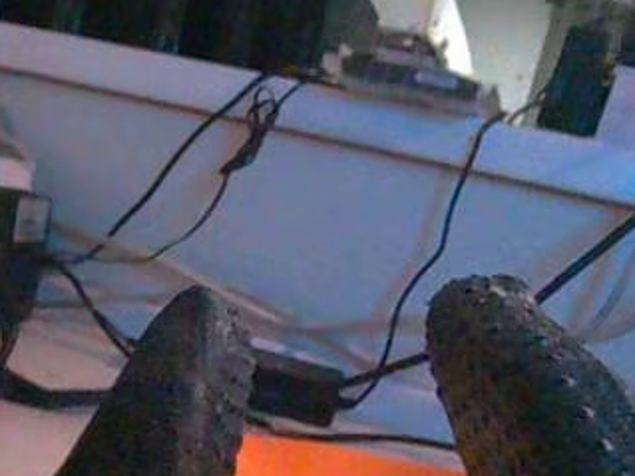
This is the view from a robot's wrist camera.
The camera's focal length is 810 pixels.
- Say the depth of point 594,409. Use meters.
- 0.071 meters.
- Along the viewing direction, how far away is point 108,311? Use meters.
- 0.647 meters.
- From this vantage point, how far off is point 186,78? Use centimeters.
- 62.0 centimeters.
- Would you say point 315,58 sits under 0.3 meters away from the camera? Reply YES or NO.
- NO.
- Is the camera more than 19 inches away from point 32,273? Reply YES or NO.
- YES.
